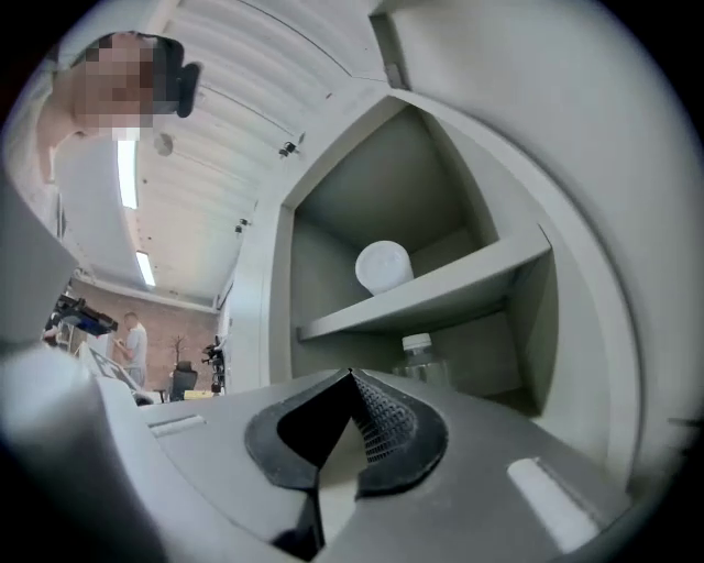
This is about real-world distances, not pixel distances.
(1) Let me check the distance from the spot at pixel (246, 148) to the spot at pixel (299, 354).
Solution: 1889 millimetres
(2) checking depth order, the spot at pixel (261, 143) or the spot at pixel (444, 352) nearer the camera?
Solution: the spot at pixel (444, 352)
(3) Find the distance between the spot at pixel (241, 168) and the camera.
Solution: 1293 millimetres
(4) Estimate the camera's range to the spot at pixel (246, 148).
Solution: 1143 millimetres
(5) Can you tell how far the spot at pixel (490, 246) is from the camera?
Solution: 96 millimetres
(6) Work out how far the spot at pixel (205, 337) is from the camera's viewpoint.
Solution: 3123 millimetres
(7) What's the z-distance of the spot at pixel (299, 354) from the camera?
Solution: 224 millimetres
